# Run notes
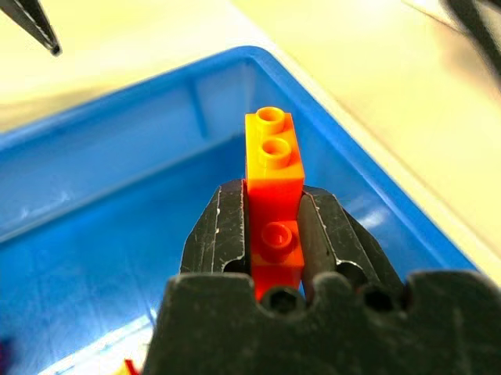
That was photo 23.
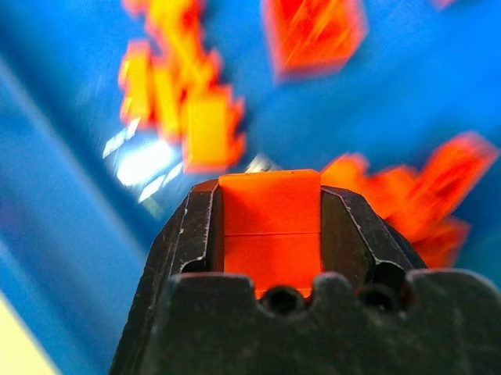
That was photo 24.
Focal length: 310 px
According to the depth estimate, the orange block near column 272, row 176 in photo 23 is 9 centimeters from the camera.
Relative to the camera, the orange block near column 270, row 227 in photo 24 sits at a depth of 10 centimeters.
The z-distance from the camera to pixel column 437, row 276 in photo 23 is 6 centimeters.
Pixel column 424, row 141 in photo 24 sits 15 centimeters from the camera.
